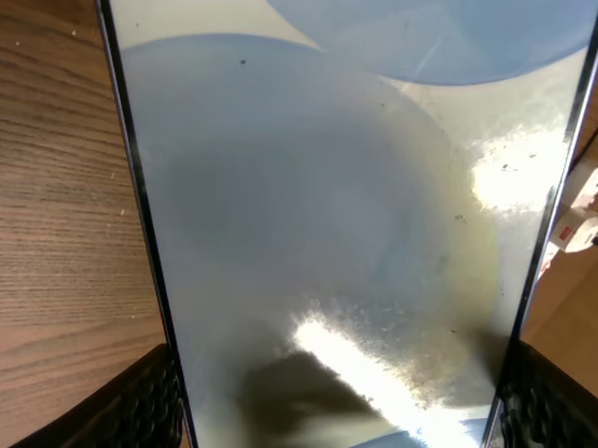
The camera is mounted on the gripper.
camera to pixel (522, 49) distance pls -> 6 centimeters.
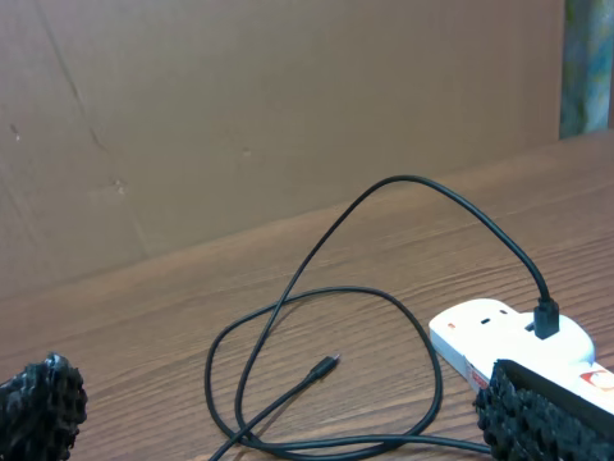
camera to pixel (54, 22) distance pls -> 49 centimeters.
